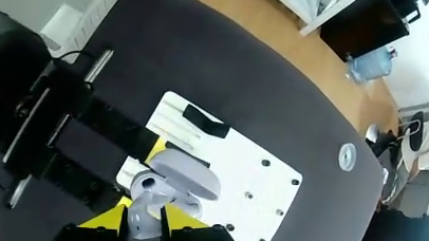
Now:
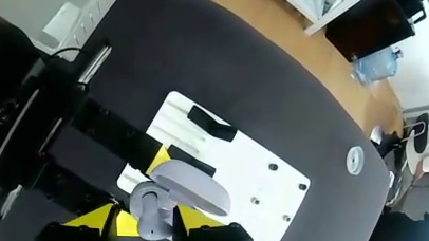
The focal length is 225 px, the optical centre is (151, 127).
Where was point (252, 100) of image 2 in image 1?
[244, 100]
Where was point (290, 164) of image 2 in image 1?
[282, 160]
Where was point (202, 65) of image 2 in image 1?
[196, 66]
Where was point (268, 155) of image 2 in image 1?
[261, 152]
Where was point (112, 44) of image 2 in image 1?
[114, 48]
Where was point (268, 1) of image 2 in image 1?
[263, 3]
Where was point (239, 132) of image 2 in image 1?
[232, 130]
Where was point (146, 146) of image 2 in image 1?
[145, 138]
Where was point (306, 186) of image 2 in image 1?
[299, 182]
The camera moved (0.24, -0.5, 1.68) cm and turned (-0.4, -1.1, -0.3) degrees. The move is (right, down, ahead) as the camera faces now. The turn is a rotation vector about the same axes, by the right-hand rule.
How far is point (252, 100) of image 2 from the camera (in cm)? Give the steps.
Match in image 1: (244, 100)
Lens distortion: too large to triangulate
Depth by eye ≈ 33.0 cm
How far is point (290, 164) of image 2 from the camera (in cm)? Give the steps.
Match in image 1: (282, 160)
Lens distortion: too large to triangulate
Depth by eye ≈ 32.6 cm
